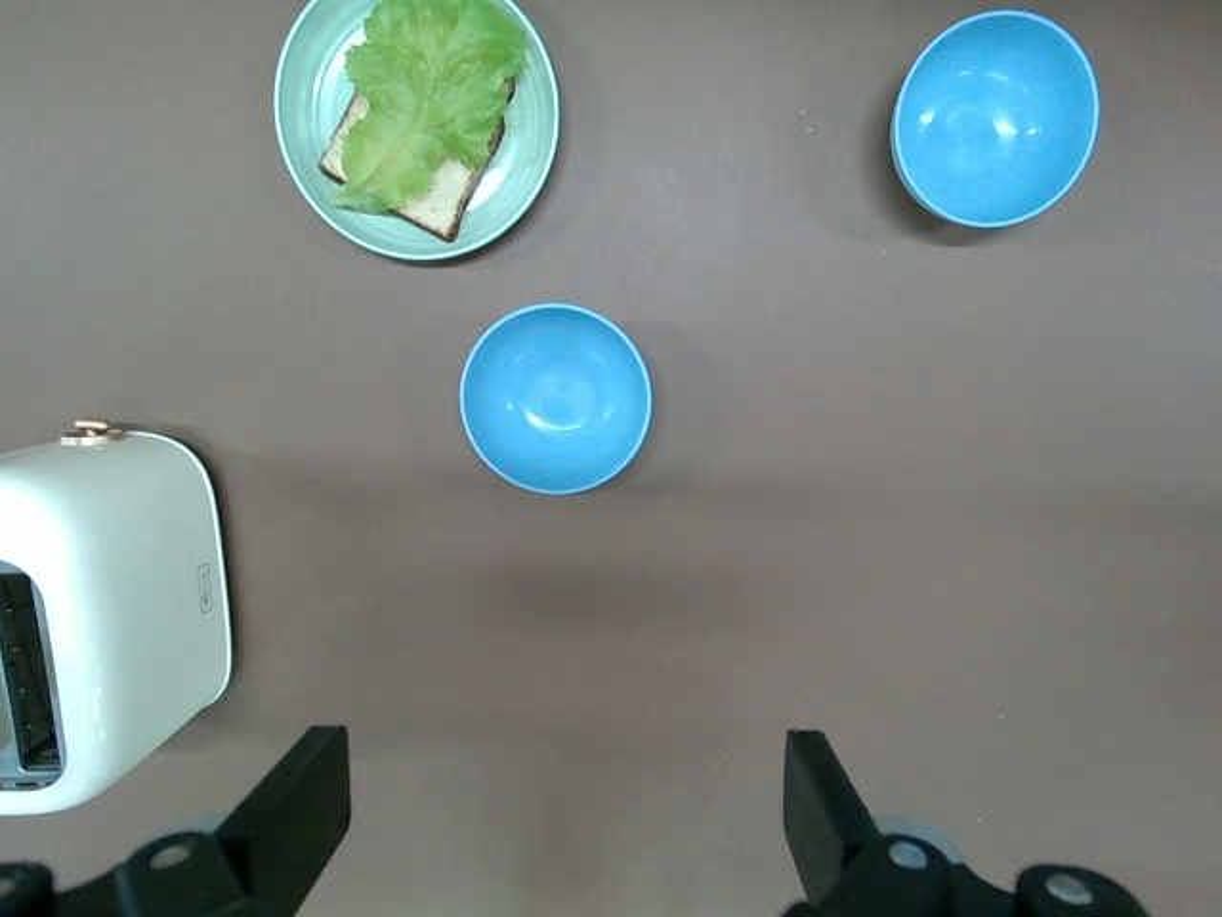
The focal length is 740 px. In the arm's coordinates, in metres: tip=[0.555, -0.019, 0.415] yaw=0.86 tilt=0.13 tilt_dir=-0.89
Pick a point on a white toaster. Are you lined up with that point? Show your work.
White toaster: at (117, 648)
Where the gripper would land: (614, 439)
Error right in the image ≈ -0.316 m
Error up in the image ≈ -0.108 m
Image right, in the arm's axes = (cos(yaw), sin(yaw)) = (cos(0.86), sin(0.86)) = (0.652, 0.758)
Image up, in the arm's axes = (-sin(yaw), cos(yaw)) = (-0.758, 0.652)
Move = error right · image right + error up · image up = -0.316 · (0.652, 0.758) + (-0.108) · (-0.758, 0.652) = (-0.124, -0.310) m
Target = tip + move = (0.555, -0.019) + (-0.124, -0.310) = (0.431, -0.329) m
Length of the move = √((-0.124)² + (-0.310)²) = 0.334 m
Lined up (within 0.02 m)? 0.334 ≥ 0.02, so no
